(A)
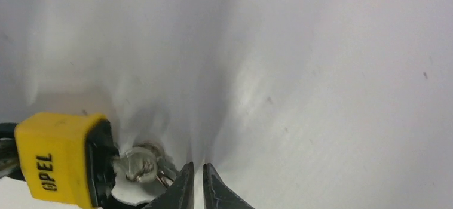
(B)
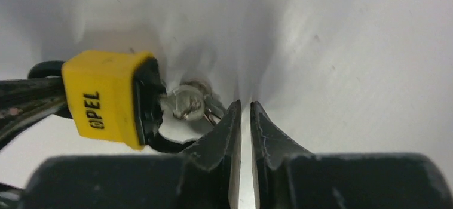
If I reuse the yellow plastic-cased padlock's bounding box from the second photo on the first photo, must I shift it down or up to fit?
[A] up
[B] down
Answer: [B]
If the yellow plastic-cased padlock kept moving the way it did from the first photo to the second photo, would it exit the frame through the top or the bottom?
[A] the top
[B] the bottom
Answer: [A]
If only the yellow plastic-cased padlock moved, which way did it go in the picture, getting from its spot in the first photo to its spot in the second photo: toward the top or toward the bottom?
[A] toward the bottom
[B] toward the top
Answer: [B]
